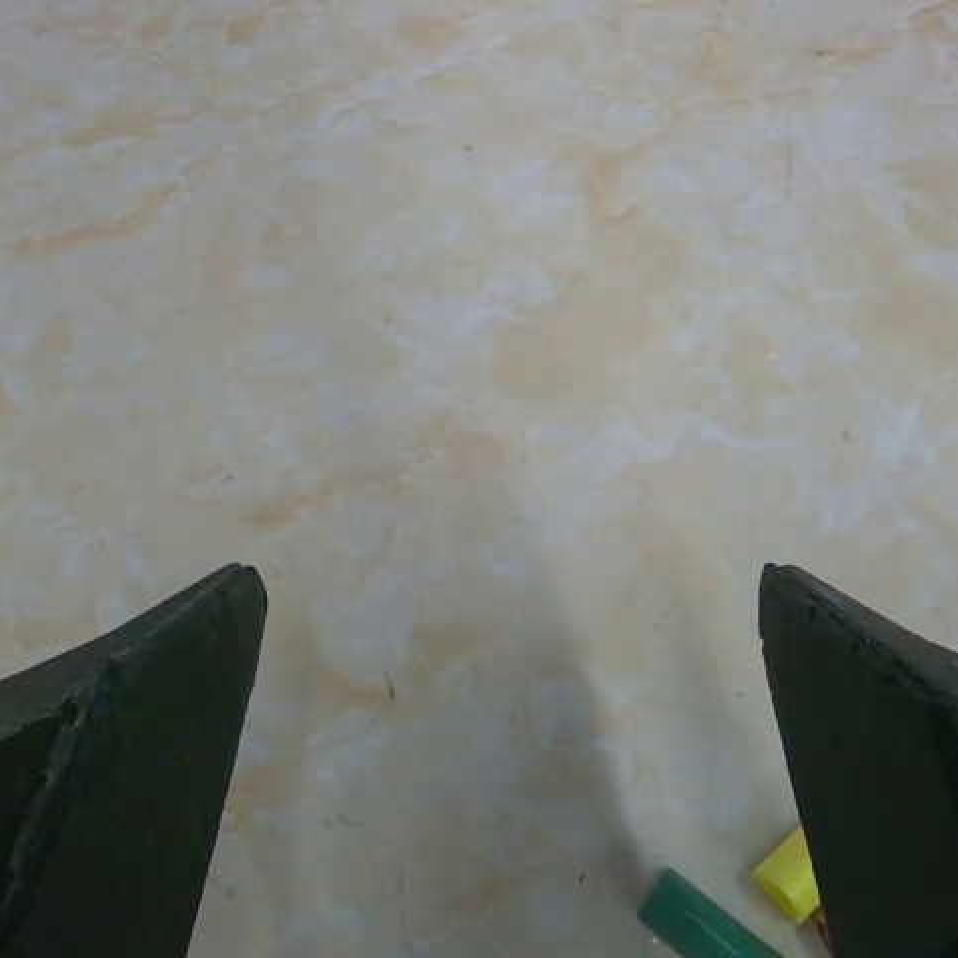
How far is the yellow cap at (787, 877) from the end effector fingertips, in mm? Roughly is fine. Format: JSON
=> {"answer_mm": 89}
